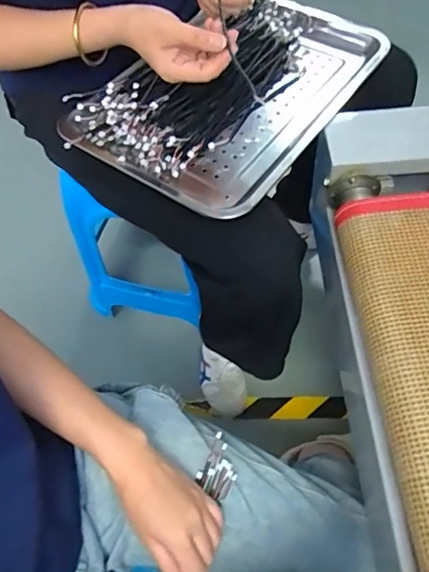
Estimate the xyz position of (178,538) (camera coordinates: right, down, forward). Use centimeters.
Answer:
(-3.0, 21.0, 42.8)

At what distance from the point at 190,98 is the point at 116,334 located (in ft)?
2.29

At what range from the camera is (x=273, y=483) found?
0.53 meters

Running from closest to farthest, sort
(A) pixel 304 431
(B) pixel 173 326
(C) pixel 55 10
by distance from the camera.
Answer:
1. (C) pixel 55 10
2. (A) pixel 304 431
3. (B) pixel 173 326

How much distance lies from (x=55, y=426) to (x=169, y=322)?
71.6cm

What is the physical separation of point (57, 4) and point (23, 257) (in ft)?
2.30

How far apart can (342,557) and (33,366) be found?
1.179ft

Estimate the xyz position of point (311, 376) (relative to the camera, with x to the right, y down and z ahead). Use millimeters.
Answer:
(199, 184, 1010)

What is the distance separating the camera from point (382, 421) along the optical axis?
451 millimetres

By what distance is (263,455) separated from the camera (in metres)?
0.56

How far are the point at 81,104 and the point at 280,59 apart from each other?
0.28 meters

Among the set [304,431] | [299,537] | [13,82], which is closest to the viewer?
[299,537]

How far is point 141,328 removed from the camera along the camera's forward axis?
117.9 cm

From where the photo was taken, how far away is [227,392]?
100.0cm

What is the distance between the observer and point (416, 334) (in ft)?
1.54

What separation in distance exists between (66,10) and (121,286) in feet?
1.86

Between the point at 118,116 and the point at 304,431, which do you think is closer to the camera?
the point at 118,116

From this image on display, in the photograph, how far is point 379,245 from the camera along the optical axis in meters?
0.51

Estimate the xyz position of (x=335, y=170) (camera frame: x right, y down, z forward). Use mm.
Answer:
(141, -134, 561)

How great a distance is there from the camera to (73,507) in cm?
44.6

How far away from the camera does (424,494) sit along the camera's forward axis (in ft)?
1.33

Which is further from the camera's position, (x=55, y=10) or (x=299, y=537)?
(x=55, y=10)

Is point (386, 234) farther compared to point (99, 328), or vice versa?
point (99, 328)
